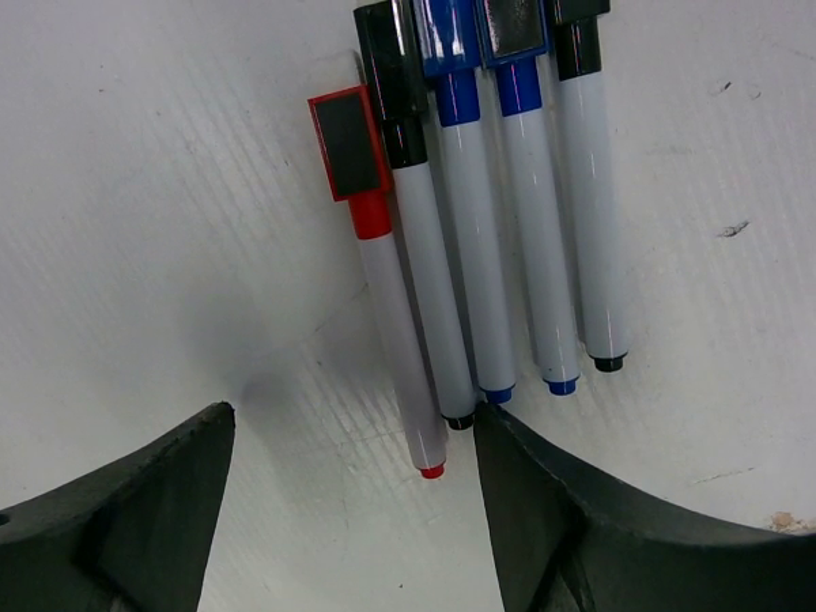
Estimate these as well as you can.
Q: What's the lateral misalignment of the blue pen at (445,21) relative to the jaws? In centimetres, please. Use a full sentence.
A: Laterally, the blue pen at (445,21) lies away from the gripper tips by 2.0cm to the right.
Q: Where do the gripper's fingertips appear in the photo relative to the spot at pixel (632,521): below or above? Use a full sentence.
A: In the photo, the gripper's fingertips are above the spot at pixel (632,521).
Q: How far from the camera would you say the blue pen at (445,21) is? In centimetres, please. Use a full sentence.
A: The blue pen at (445,21) has a depth from the camera of 10.7cm.
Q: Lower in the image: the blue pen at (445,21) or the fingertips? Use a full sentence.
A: The fingertips are lower in the image.
